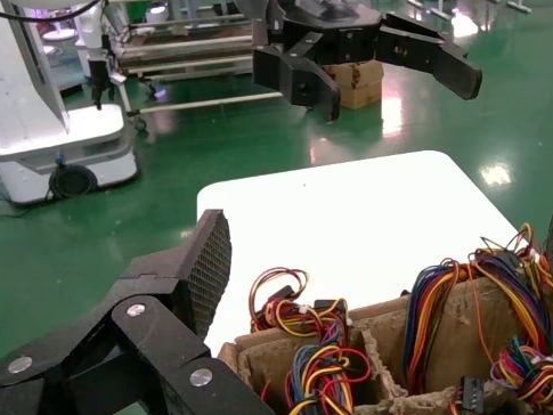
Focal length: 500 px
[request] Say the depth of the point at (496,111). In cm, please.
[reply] Approx. 256 cm
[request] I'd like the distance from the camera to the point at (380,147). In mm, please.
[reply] Approx. 2407 mm
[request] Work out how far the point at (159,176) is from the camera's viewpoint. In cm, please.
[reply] Approx. 236 cm
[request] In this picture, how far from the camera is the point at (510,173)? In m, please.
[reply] Approx. 2.05 m
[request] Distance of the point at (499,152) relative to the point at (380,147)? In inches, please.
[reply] Approx. 23 in
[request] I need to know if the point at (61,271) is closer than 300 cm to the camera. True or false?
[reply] True
